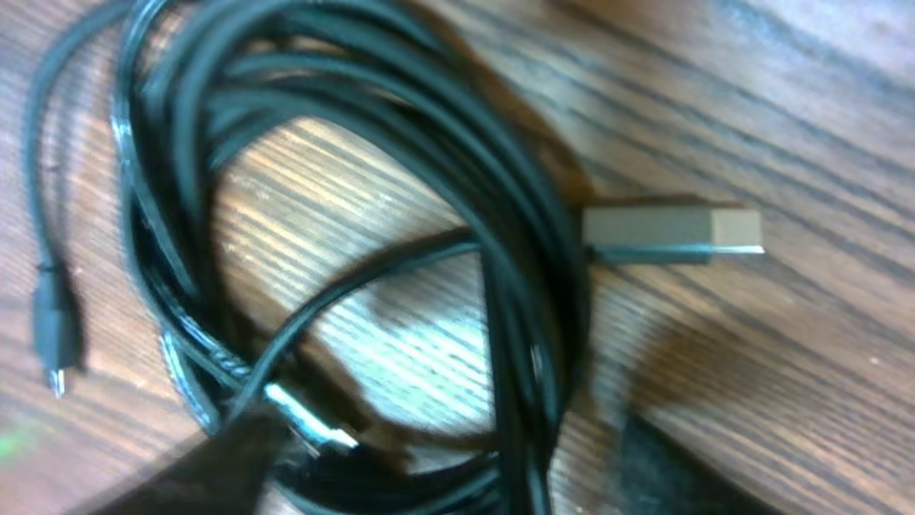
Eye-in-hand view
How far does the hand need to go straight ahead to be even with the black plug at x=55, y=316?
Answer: about 5.1 centimeters
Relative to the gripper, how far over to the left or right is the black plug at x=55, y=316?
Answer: 12.6 centimeters left
